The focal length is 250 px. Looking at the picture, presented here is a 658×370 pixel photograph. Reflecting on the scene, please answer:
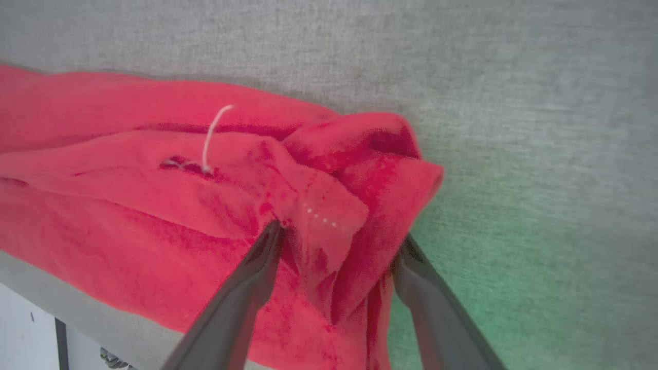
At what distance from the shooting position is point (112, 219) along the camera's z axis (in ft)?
0.466

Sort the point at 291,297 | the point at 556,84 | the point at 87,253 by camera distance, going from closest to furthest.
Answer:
the point at 556,84 → the point at 291,297 → the point at 87,253

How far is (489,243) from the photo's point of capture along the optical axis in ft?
0.276

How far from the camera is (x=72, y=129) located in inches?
5.33

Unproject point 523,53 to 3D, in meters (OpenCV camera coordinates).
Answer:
(0.061, -0.041, 0.077)

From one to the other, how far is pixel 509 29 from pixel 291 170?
0.085 meters

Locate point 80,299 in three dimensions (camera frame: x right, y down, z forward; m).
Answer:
(-0.195, 0.090, 0.189)

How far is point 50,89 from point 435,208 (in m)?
0.218

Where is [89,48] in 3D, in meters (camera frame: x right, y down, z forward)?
(-0.145, -0.083, 0.144)

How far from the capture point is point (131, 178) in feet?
0.406

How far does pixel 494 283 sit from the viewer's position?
85 millimetres

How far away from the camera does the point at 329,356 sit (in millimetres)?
105

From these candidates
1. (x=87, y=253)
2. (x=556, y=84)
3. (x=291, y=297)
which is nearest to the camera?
(x=556, y=84)

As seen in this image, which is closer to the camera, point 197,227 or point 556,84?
point 556,84

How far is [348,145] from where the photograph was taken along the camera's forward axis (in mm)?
85

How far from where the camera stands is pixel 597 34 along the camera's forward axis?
0.070m

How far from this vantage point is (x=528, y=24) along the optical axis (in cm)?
7.6

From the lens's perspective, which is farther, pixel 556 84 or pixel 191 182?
pixel 191 182

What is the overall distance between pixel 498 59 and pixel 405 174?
0.048 meters

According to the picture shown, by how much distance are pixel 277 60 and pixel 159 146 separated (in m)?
0.064

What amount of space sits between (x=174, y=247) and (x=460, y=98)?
14.5cm

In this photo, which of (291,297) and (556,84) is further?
(291,297)

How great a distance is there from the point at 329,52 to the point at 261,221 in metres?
0.073
